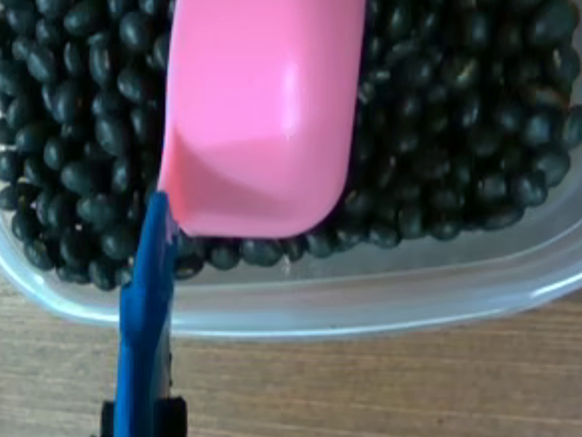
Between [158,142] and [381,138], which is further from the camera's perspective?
[381,138]

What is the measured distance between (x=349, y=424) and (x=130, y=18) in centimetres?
14.5

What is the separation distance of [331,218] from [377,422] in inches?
3.08

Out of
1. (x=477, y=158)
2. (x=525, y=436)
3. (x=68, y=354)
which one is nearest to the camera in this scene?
(x=477, y=158)

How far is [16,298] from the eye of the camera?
23.7 centimetres

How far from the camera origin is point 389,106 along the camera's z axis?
18.2 cm

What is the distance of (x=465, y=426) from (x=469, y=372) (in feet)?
0.056

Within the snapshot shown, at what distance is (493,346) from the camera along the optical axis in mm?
211

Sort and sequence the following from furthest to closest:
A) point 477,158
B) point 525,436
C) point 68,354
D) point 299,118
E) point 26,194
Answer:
point 68,354 → point 525,436 → point 477,158 → point 26,194 → point 299,118

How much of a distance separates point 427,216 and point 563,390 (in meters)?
0.075

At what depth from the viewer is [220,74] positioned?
0.423 feet

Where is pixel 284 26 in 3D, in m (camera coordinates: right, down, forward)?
(-0.002, -0.037, 0.129)

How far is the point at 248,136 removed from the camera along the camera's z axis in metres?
0.132

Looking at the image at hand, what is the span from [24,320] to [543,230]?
18.0cm

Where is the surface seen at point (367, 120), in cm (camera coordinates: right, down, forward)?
(1.9, -2.6, 18.2)

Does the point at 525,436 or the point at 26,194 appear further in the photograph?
the point at 525,436

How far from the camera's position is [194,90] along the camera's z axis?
129 mm

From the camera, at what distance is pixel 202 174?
0.437 ft

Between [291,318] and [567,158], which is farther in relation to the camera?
[567,158]

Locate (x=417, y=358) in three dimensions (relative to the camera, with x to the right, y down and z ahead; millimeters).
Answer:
(38, 44, 214)

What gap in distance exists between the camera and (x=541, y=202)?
0.547ft

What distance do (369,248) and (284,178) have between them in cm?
5.3

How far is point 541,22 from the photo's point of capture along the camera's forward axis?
16.9 cm
